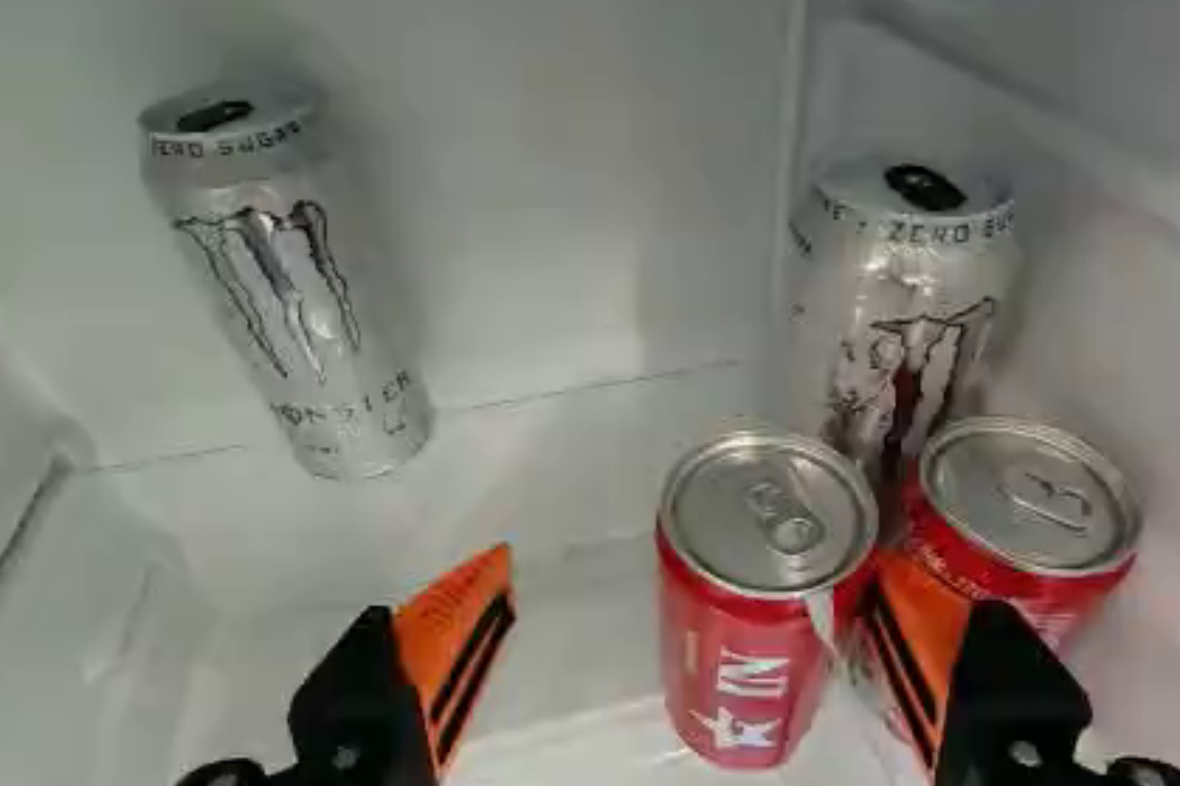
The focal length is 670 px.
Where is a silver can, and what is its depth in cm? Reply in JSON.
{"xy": [237, 161], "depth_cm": 21.3}
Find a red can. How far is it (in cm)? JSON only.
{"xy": [1020, 511], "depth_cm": 17.2}
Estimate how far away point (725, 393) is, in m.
0.398
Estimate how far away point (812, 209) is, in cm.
18.5
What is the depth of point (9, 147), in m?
0.244
